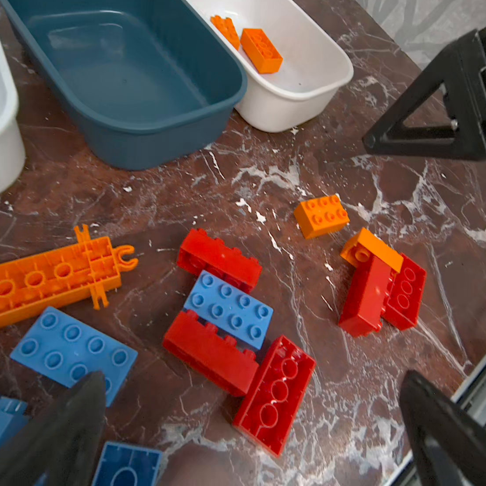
Query: If the left and right halves of the photo were swapped, would the light blue brick at pixel (128, 465) end up in the right half?
a: no b: yes
Result: b
Query: Scanning the photo from right to left, which object comes up first: the light blue brick at pixel (128, 465) or the glossy studded orange brick at pixel (321, 216)?
a: the light blue brick b: the glossy studded orange brick
Result: b
Query: Which of the light blue brick at pixel (128, 465) or the glossy studded orange brick at pixel (321, 216) sits with a smaller gap to the image's lower border?
a: the light blue brick b: the glossy studded orange brick
Result: a
